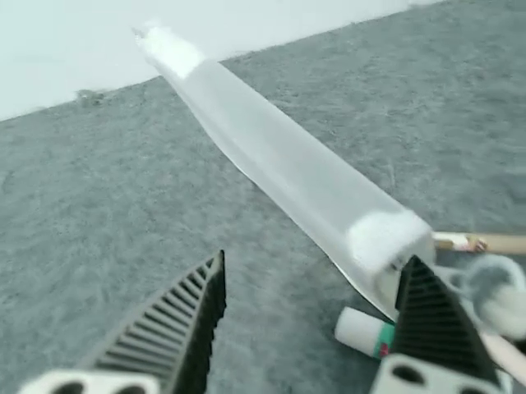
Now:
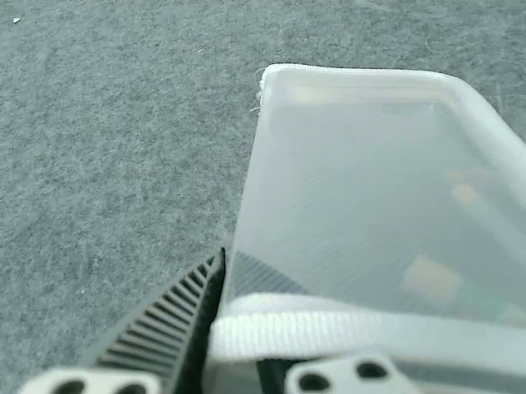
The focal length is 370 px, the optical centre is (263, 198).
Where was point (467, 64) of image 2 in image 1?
[363, 142]
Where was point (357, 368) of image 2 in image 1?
on the gripper
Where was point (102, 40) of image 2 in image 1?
[55, 157]
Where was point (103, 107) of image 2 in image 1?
[60, 218]
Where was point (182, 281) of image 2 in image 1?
on the gripper
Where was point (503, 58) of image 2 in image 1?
[388, 133]
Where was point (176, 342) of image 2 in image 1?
on the gripper
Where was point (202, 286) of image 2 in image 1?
on the gripper
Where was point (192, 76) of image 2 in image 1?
[139, 179]
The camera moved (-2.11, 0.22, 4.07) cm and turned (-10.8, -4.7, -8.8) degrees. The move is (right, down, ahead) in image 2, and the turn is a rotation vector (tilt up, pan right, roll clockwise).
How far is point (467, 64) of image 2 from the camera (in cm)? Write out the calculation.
Match in image 1: (363, 142)
Lens distortion: small
Corrected for the turn = (363, 142) rotated by (10.8, 4.7, 8.8) degrees = (415, 85)
Shift in x = 415 - 467 = -52 px
Pixels from centre = 415 - 263 = 152 px
Depth = (focal length * move right - pixels from centre * move ahead) / shift = (370 * (-2.11) - 152 * 4.07) / (-52) = (-780.7 - 618.64) / (-52) = -1399.34 / (-52) = 26.9 cm
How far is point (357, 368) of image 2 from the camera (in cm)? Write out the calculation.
Match in image 1: it moves with the camera, so can't triangulate
Depth by eye: about 6.1 cm
